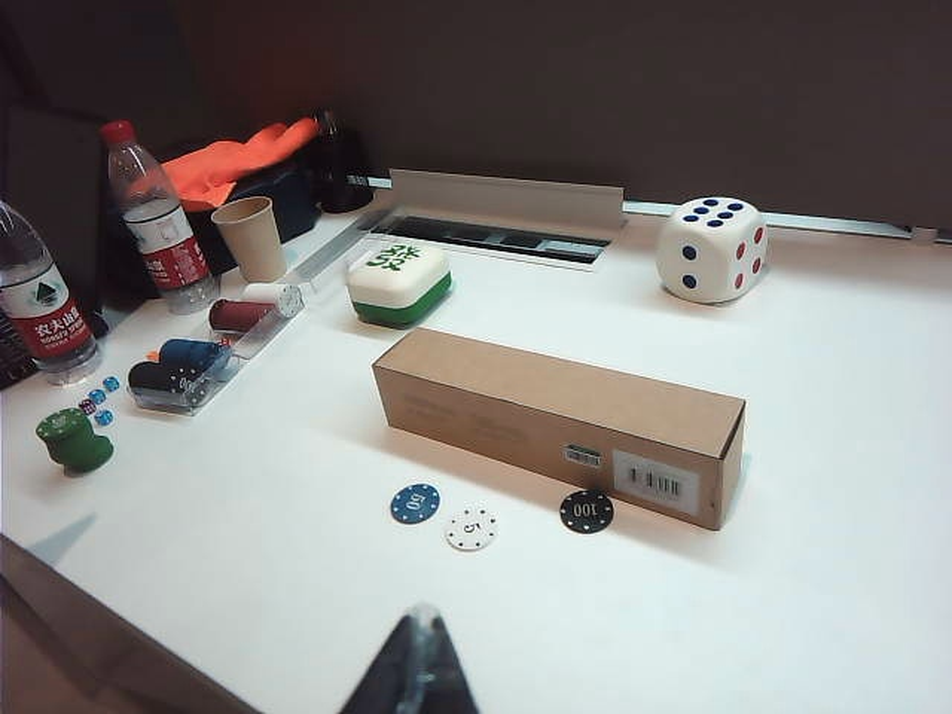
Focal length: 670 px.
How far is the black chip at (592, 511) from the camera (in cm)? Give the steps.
Physical span ≈ 3.8 cm
Edge pixels: (560, 511), (613, 511)
Span in pixels = 613 - 560 = 53 px
Depth = focal length · physical span / span in pixels = 670 · 3.8 / 53 = 48.0 cm
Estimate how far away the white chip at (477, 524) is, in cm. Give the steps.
Physical span ≈ 3.8 cm
Edge pixels: (454, 547), (490, 512)
Span in pixels = √((490 - 454)² + (547 - 512)²) = 50 px
Depth = focal length · physical span / span in pixels = 670 · 3.8 / 50 = 50.9 cm
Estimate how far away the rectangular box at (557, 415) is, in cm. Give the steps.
Physical span ≈ 9.1 cm
Edge pixels: (544, 475), (569, 360)
Span in pixels = √((569 - 544)² + (475 - 360)²) = 118 px
Depth = focal length · physical span / span in pixels = 670 · 9.1 / 118 = 51.7 cm
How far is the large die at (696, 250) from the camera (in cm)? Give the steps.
Physical span ≈ 10.9 cm
Edge pixels: (656, 250), (768, 250)
Span in pixels = 768 - 656 = 112 px
Depth = focal length · physical span / span in pixels = 670 · 10.9 / 112 = 65.2 cm
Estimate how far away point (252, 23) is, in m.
1.004
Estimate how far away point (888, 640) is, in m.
0.385
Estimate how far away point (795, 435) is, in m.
0.522
